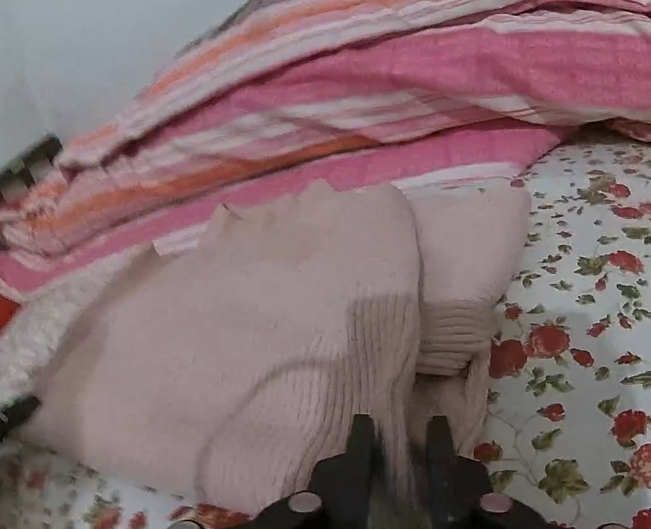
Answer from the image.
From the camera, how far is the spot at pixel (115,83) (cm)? 83 centimetres
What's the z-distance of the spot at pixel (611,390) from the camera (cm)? 11 centimetres
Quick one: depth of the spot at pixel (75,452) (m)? 0.19 metres
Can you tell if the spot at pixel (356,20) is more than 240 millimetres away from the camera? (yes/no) yes
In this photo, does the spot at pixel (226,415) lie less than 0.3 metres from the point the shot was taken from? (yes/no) yes
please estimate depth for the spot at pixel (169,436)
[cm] 15 centimetres
